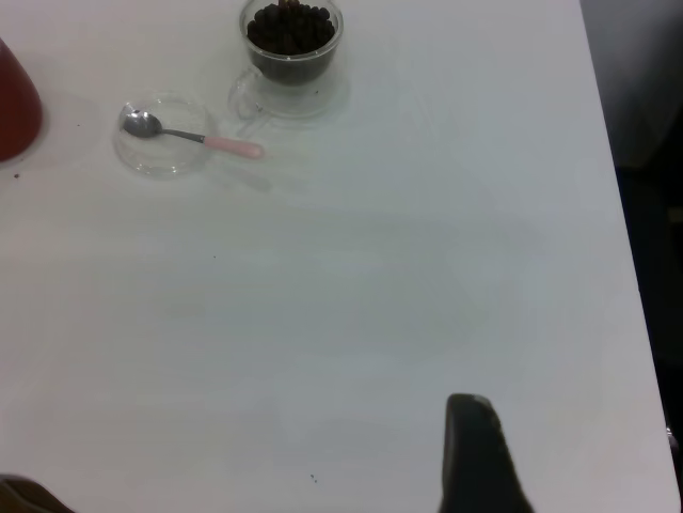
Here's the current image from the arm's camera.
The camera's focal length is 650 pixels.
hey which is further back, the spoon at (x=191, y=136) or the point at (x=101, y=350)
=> the spoon at (x=191, y=136)
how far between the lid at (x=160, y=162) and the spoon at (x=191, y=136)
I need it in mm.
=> 38 millimetres
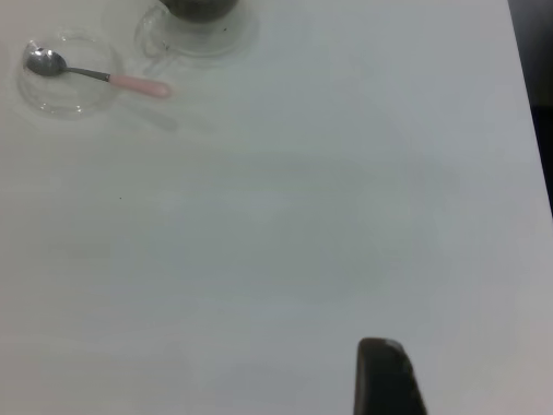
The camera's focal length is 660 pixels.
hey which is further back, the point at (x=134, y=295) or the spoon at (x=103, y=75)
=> the spoon at (x=103, y=75)
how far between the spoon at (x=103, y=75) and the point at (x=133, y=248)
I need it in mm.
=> 168 millimetres
